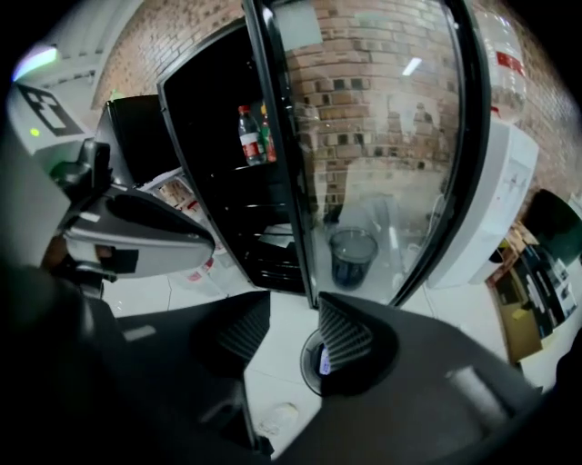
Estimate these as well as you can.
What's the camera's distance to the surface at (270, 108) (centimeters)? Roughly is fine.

18 cm

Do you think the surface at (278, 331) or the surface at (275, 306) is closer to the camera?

the surface at (278, 331)

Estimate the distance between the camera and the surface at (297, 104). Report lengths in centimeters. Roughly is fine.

19 cm

